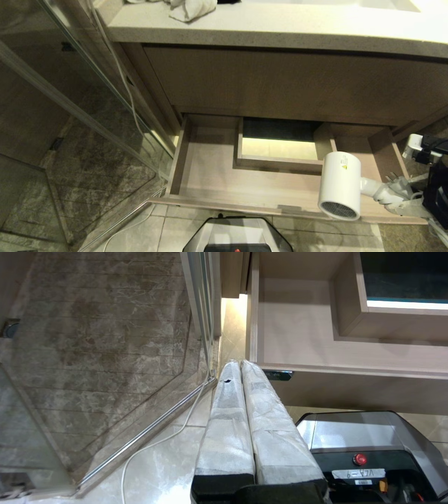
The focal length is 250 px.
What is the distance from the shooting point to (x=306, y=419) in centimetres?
58.6

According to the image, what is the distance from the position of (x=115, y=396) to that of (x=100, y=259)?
0.606m

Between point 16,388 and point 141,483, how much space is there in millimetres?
502

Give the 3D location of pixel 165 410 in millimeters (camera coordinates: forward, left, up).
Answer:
(768, 188, -103)

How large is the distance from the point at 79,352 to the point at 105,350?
3.48 inches

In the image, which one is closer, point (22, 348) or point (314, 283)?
point (314, 283)

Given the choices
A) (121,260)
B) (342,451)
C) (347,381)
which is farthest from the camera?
(121,260)

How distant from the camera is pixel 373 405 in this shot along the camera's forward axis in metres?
0.592

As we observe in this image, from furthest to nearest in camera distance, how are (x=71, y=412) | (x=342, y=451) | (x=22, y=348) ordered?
(x=22, y=348) > (x=71, y=412) > (x=342, y=451)

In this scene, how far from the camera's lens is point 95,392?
30.75 inches

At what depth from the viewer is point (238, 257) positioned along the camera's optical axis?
0.606 meters

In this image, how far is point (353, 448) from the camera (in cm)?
55.8

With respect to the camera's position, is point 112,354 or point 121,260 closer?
point 112,354

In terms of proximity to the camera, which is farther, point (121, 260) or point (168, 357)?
point (121, 260)

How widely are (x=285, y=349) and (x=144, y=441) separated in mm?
496

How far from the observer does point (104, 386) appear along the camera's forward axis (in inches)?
31.06

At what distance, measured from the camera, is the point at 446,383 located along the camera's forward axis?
44.7 cm

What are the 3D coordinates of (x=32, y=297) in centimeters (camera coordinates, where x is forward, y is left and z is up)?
(91.3, 73.3, 30.8)

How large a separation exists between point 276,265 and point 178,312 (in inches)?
15.83

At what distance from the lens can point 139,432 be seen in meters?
0.740

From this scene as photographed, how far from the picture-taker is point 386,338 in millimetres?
656

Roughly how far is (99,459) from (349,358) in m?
0.757

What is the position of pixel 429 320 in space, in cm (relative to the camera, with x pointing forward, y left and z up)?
(58.1, -48.0, 13.3)
